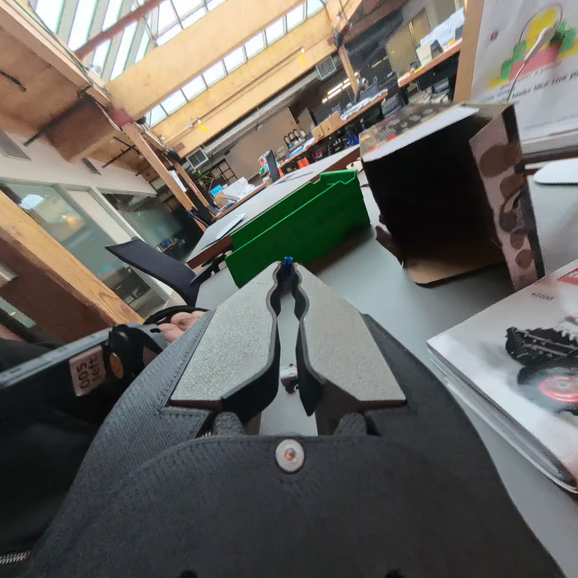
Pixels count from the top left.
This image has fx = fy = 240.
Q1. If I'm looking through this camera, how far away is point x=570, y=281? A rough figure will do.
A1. 17cm

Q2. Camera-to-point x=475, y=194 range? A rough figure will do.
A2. 25cm

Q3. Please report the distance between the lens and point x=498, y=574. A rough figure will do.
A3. 4cm

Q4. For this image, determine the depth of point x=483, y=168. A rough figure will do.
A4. 16cm

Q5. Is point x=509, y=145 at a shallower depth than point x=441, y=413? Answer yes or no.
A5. No

